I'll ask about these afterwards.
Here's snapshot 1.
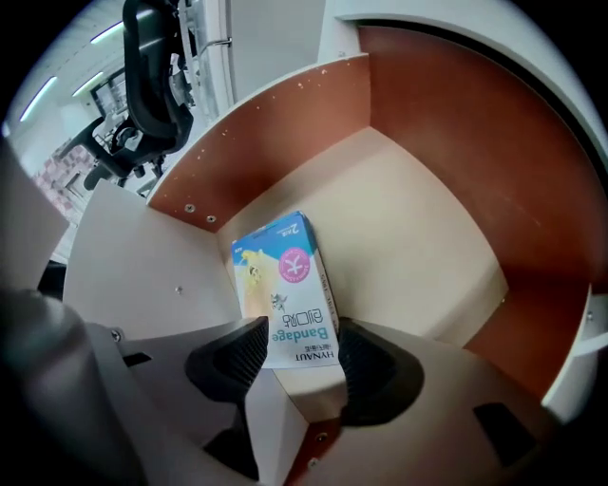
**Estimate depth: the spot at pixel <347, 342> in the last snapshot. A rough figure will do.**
The spot at pixel <347, 342> in the last snapshot sits about 3 in away.

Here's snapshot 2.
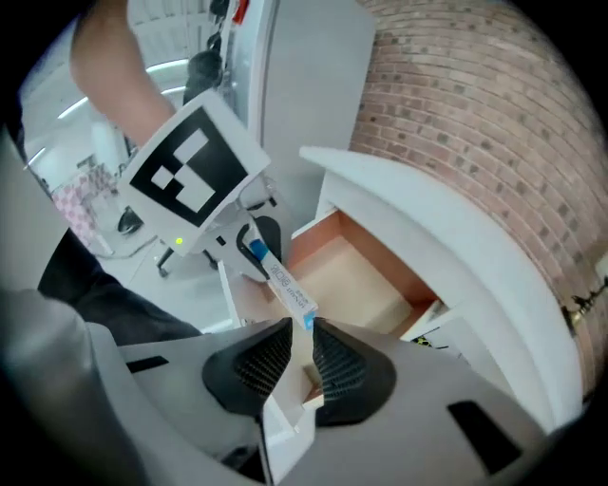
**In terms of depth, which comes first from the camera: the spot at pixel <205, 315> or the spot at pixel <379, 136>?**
That's the spot at pixel <379, 136>.

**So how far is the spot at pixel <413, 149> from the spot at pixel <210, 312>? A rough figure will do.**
The distance is about 52 in.

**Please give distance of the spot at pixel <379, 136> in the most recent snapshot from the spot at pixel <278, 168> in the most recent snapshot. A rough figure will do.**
Approximately 19 in.

